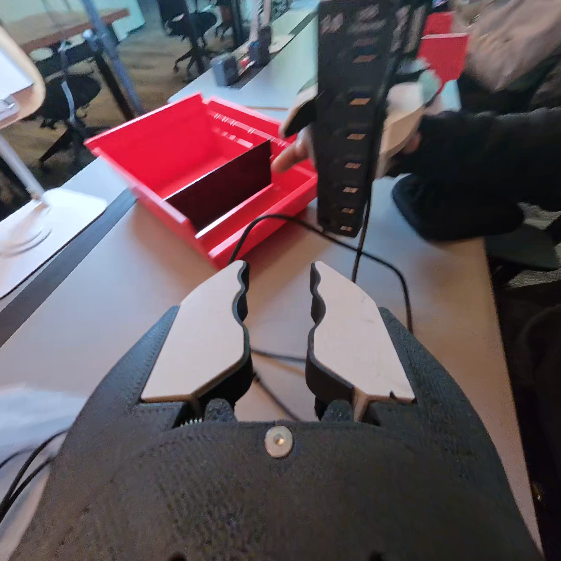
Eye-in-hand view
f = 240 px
**So how far away from us is the hub at (346,127) in this picture? [centimeters]**
About 17.4 cm

**Camera-to-black divider at (224,185) range? [centimeters]**
About 35.3 cm

**If you measured from the camera, would pixel (41,55) or the red bin at (170,152) be closer?**
The red bin at (170,152)

**How far back from the lens is pixel (304,402)? [centimeters]**
About 23.3 cm

**how far between pixel (304,402) and the red bin at (170,152)
[centimeters]**
About 47.2 cm

